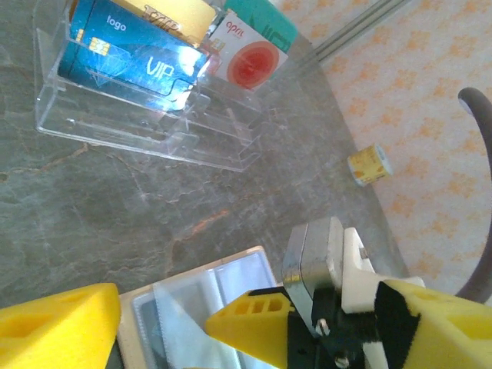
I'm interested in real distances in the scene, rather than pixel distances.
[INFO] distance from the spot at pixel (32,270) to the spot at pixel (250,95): 242 mm
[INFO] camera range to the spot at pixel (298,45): 728 mm
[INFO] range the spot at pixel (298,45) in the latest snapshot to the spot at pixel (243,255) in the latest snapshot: 619 mm
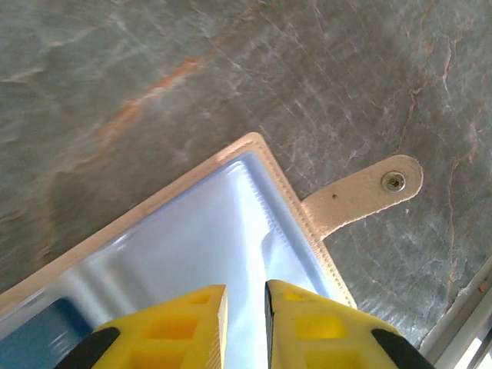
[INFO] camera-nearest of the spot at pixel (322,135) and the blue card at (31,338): The blue card at (31,338)
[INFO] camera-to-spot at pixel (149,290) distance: 101 mm
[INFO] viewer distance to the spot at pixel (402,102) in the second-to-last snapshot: 733 mm
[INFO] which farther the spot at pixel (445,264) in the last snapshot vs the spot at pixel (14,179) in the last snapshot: The spot at pixel (445,264) in the last snapshot
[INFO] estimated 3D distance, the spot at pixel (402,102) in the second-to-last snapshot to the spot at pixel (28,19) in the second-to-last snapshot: 757 mm
